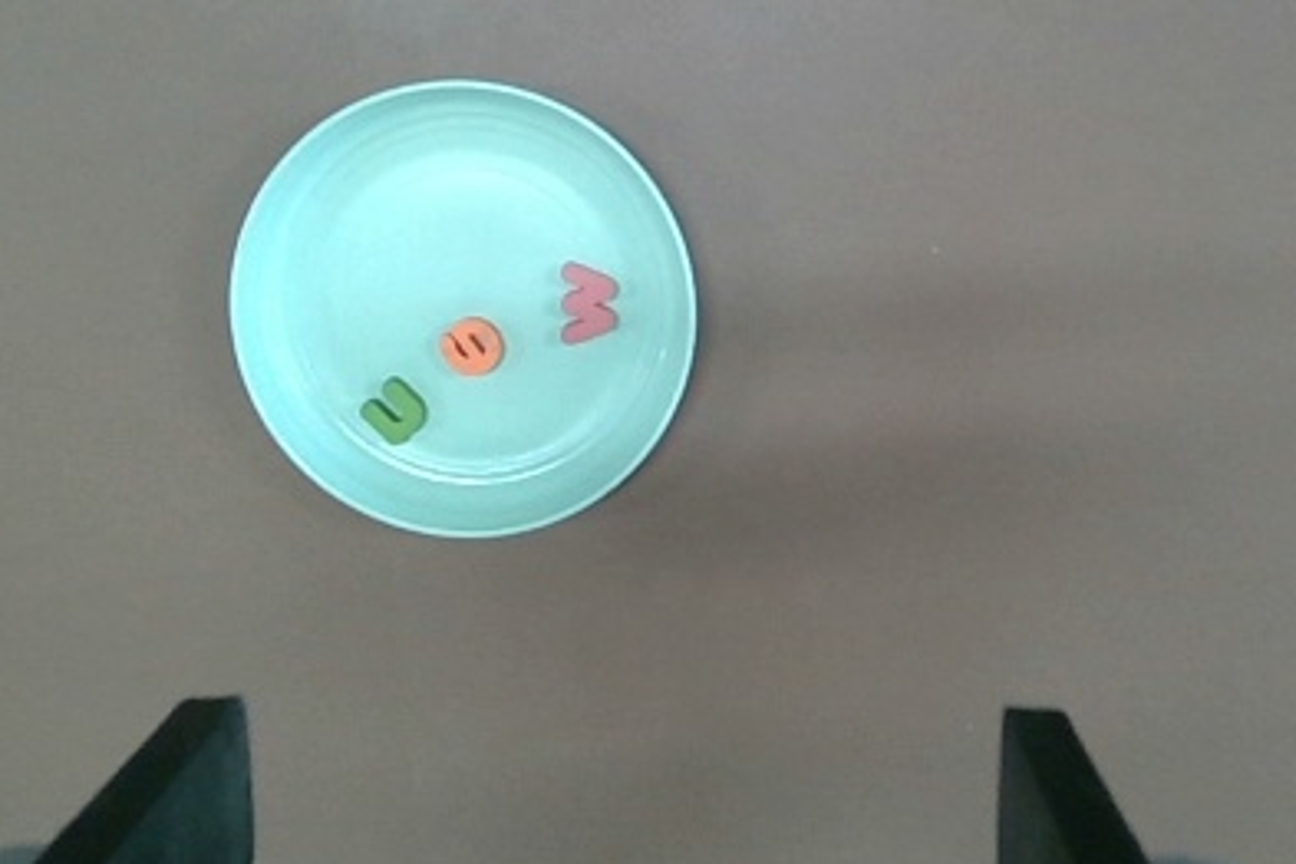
(1) Can I get the width of the blue plate located at column 460, row 288? No need to be exact.
Solution: Roughly 20cm
(2) How far off is the blue plate located at column 460, row 288 from whoever took this picture? No need to be exact.
Solution: Roughly 56cm
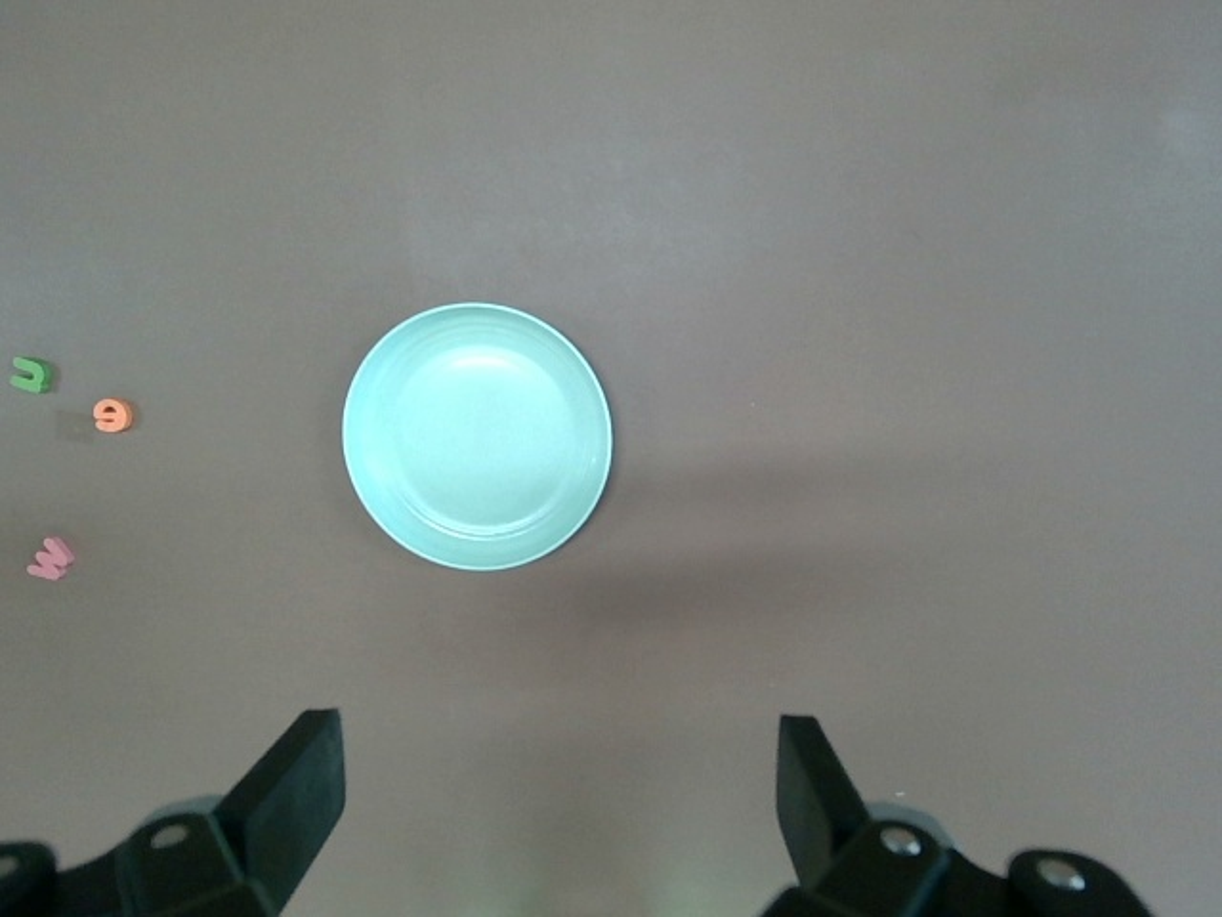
(3) How far off is the blue plate located at column 478, row 419 from whoever took this picture? No need to be exact.
Solution: Roughly 56cm
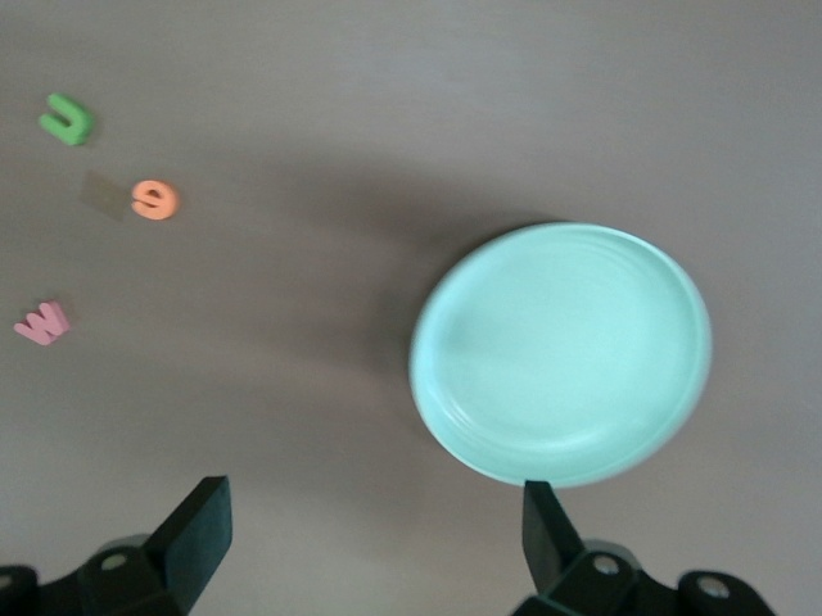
(4) How far off is the blue plate located at column 560, row 358 from whoever took this picture? No need to be exact.
Solution: Roughly 36cm
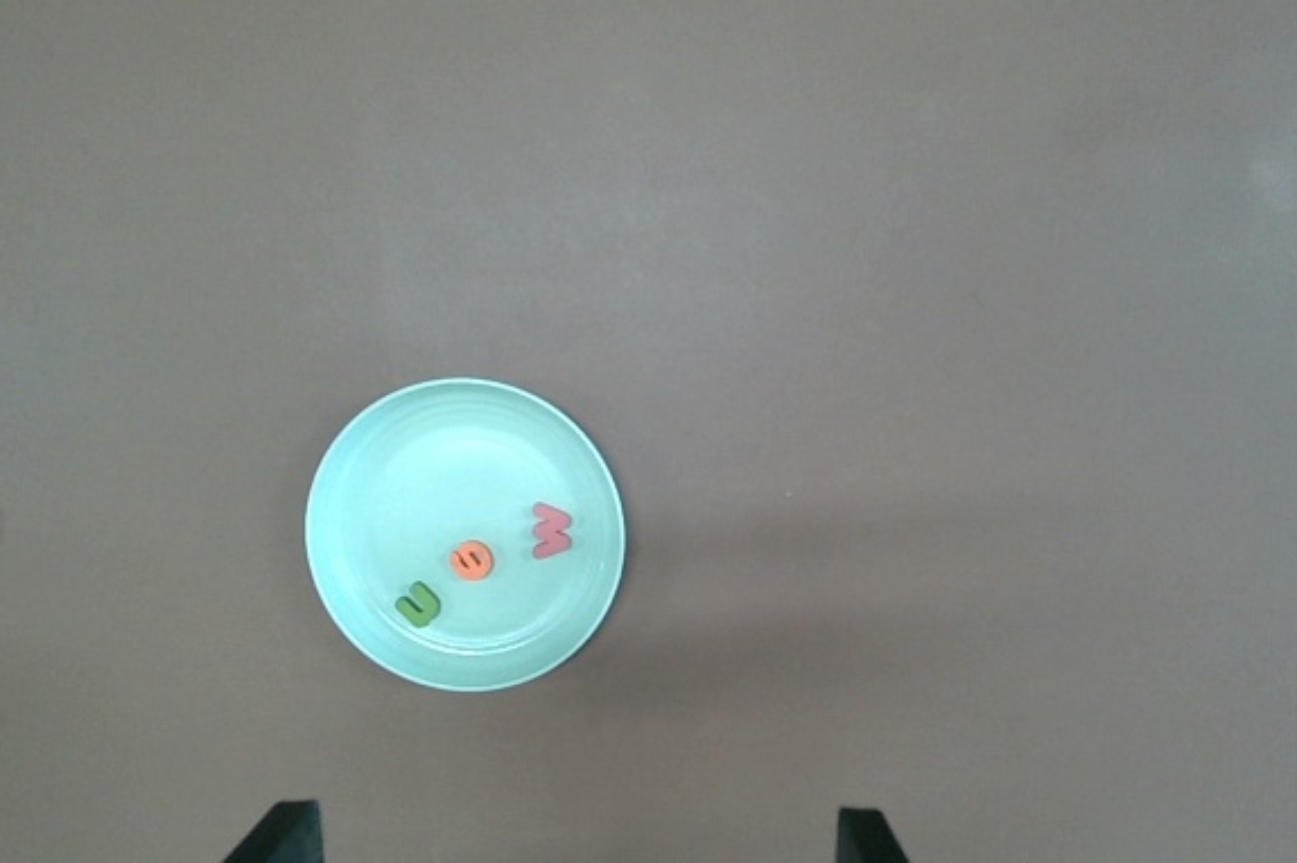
(5) How far off is the blue plate located at column 466, row 516 from whoever took this picture? No need to be exact.
Solution: Roughly 56cm
